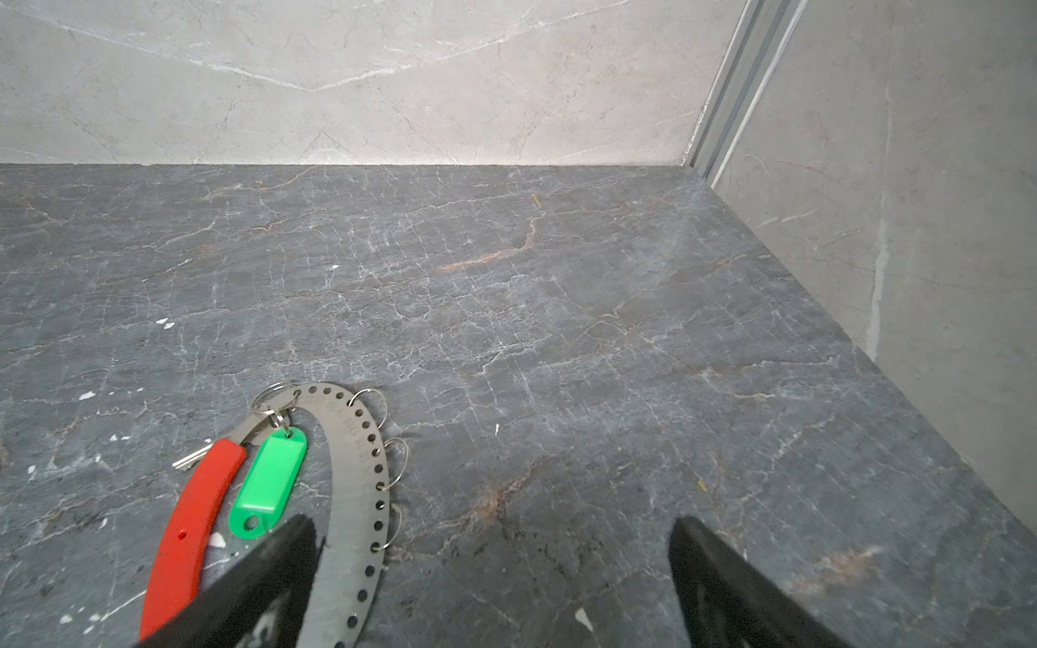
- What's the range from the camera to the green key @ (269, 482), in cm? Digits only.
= 17.5
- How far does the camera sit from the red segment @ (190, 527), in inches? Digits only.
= 6.3
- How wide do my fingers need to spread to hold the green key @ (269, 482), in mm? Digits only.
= 24
